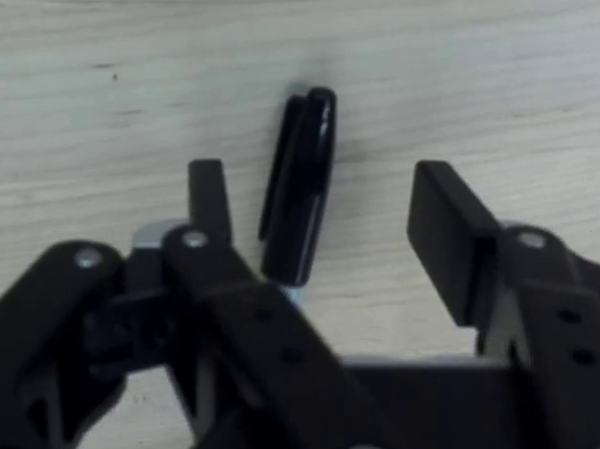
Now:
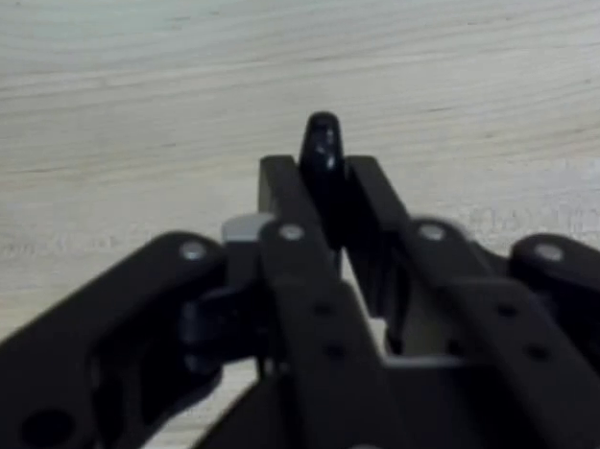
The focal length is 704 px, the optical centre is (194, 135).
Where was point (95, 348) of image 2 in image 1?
on the gripper
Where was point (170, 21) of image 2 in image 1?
[115, 116]
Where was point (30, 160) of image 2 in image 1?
out of view
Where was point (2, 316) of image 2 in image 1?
out of view
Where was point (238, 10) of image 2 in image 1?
[207, 100]
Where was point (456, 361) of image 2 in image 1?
on the gripper
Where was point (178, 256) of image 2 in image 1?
on the gripper
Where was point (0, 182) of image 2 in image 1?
out of view
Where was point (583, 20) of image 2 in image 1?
out of view
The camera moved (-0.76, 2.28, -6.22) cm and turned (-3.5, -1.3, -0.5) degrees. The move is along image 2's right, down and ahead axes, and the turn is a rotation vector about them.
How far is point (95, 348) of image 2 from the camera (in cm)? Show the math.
Match in image 1: it moves with the camera, so can't triangulate
Depth by eye: about 9.6 cm
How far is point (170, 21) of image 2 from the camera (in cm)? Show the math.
Match in image 1: (115, 116)
Lens distortion: small
Without the rotation = (115, 116) rotated by (3.5, 1.3, 0.5) degrees = (131, 72)
Disparity in y = 72 - 21 = 51 px
Pixels from centre = 72 - 135 = -63 px
Depth = (focal length * move down - pixels from centre * move ahead) / disparity = (704 * 2.28 - (-63) * (-6.22)) / 51 = (1605.12 - 391.86) / 51 = 1213.26 / 51 = 23.8 cm
